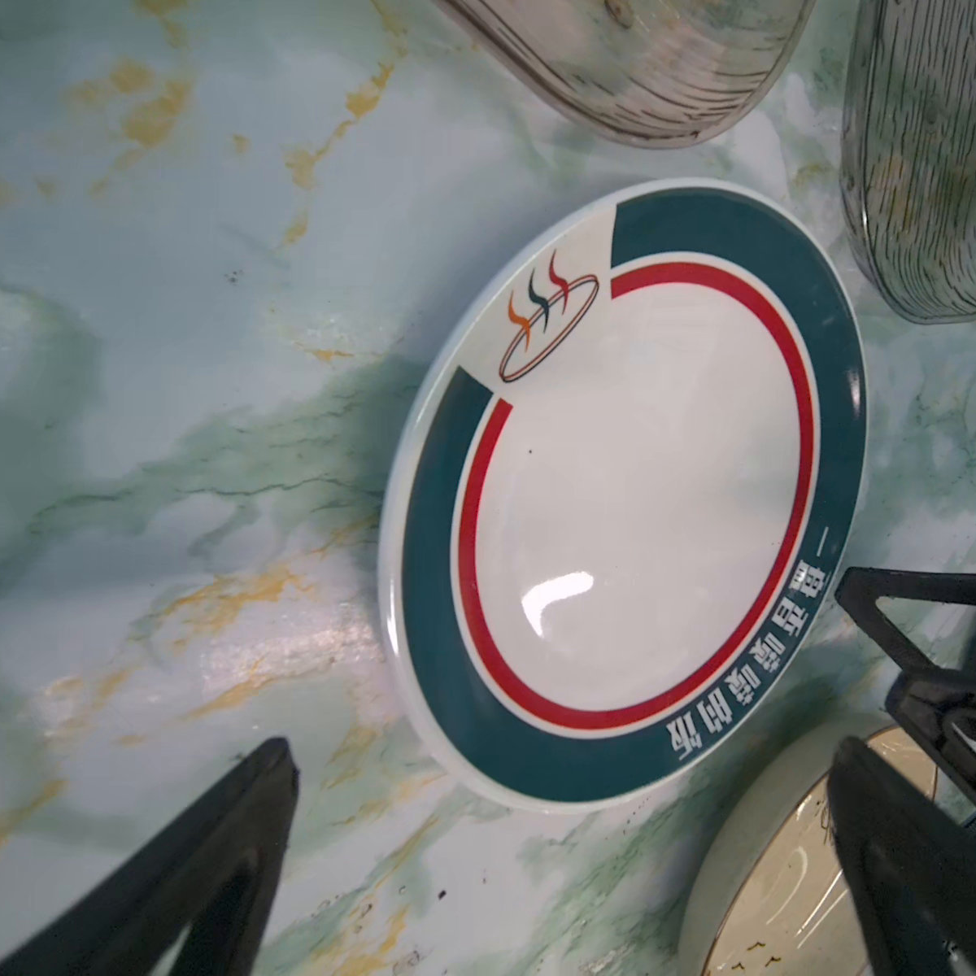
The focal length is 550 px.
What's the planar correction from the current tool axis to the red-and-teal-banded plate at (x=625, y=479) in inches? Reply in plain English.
Shift 0.9 inches right and 0.2 inches up.
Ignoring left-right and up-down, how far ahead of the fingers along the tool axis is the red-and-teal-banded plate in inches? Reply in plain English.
Something like 3.6 inches.
